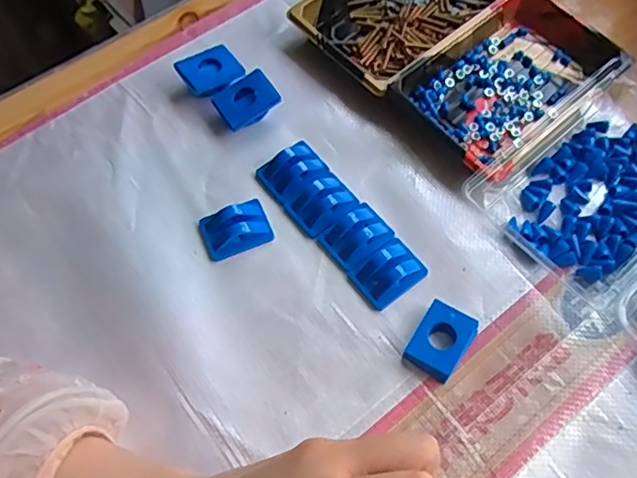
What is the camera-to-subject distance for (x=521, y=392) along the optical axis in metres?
0.338

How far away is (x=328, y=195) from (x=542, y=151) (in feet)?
0.528

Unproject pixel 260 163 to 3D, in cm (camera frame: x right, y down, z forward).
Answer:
(-4.2, -5.5, 43.0)

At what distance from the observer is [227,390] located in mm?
354

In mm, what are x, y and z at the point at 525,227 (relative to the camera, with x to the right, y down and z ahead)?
(143, -8, 388)

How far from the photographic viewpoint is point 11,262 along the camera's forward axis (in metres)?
0.404

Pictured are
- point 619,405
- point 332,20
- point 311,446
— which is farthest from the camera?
point 332,20

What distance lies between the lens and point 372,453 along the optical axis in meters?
0.239

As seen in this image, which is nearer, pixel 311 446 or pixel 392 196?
pixel 311 446

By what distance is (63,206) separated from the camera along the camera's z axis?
1.371ft

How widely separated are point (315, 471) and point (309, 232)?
0.194 metres

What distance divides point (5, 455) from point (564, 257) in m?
0.337

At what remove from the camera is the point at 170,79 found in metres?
0.468

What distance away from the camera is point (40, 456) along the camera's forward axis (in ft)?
0.916

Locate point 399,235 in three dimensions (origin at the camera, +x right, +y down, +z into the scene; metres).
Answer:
(0.057, -0.003, 0.397)

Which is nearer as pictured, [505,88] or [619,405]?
[619,405]

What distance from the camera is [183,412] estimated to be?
34.6cm

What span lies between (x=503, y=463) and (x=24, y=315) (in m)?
0.313

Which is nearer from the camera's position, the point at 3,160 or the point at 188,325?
the point at 188,325

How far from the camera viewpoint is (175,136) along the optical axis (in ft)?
1.468

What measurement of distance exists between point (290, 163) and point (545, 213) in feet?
0.603

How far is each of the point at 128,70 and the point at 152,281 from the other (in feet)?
0.617

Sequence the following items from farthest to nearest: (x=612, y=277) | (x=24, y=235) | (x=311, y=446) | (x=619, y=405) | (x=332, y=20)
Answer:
(x=332, y=20) > (x=24, y=235) > (x=612, y=277) > (x=619, y=405) > (x=311, y=446)
